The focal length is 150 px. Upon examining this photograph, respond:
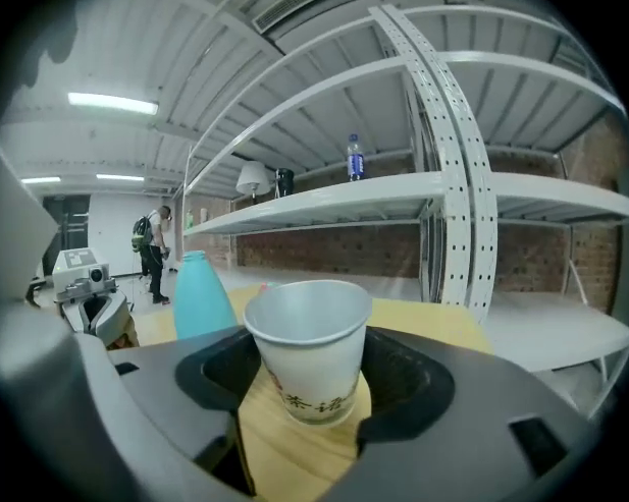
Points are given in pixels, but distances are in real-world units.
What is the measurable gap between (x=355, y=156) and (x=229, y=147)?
0.687 metres

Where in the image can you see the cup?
[307,339]

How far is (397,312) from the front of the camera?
0.279 meters

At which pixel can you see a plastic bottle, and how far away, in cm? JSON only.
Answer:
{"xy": [355, 157], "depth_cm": 45.5}

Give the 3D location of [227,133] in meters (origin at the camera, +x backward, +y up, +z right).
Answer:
(-1.015, 0.992, -0.726)

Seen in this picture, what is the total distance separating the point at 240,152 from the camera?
2.549 ft

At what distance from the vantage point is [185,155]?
2.434 meters

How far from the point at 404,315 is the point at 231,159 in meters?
1.132

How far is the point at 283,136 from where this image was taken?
681mm

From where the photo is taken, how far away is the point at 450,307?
256 mm

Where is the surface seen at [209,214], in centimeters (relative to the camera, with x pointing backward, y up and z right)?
(-229.2, 62.8, -178.1)

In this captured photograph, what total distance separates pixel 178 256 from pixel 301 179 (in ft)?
16.258

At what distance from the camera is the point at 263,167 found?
0.876m

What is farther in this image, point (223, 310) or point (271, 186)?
point (271, 186)

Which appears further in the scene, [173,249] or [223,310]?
[173,249]

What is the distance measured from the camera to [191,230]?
108.5cm

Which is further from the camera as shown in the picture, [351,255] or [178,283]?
[351,255]

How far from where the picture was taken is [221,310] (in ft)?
0.502

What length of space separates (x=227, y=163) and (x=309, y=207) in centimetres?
84.5
